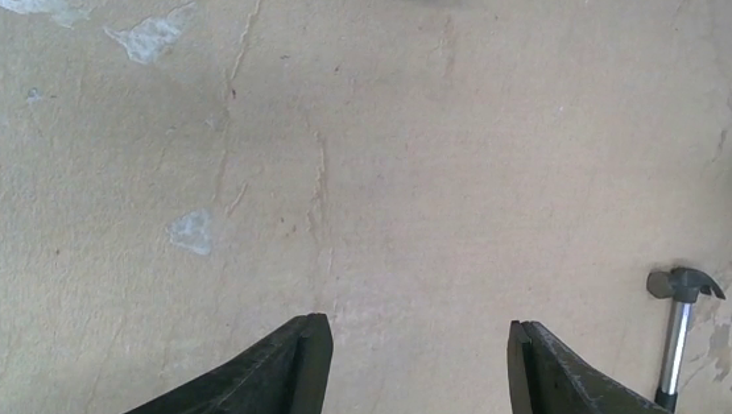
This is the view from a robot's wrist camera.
At what distance from the camera does the spot at (x=561, y=215) appear? No need to be exact.
The range from the camera to the spot at (x=561, y=215) is 30 cm.
What depth does the camera see the spot at (x=301, y=263) at? No need to be exact.
The spot at (x=301, y=263) lies at roughly 24 cm from the camera.
how far apart the spot at (x=561, y=215) and the spot at (x=207, y=9)
No need to be exact.
The Euclidean distance from the spot at (x=561, y=215) to the spot at (x=207, y=9) measures 20 cm.
Going by depth from the camera, is the spot at (x=616, y=248) the nearer one relative to the spot at (x=207, y=9)? Write 1 for yes and 0 for no.
0
The spot at (x=573, y=162) is how far from the camera? No need to be exact.
The camera depth at the spot at (x=573, y=162) is 30 cm.
what depth is the spot at (x=216, y=110) at
No need to be exact.
The picture puts the spot at (x=216, y=110) at a depth of 22 cm.
Is the spot at (x=426, y=256) nearer than 50 cm to the camera or not? Write 1 for yes and 0 for no.
1
